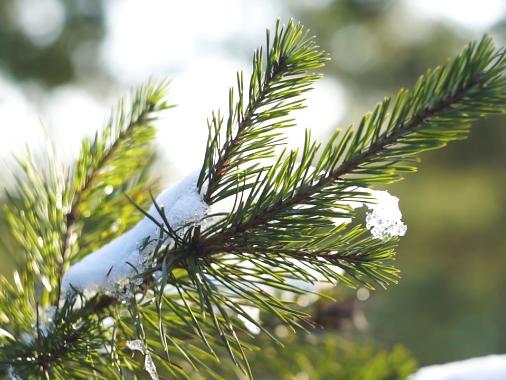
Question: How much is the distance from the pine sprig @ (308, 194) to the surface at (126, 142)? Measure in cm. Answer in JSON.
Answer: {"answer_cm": 17.2}

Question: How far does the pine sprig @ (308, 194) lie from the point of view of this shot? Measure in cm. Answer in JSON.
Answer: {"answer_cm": 36.7}

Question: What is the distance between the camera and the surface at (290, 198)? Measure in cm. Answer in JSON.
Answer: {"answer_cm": 36.8}

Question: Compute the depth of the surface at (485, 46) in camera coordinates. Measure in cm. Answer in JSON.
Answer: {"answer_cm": 34.6}

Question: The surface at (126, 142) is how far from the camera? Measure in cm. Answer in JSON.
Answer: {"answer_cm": 49.4}

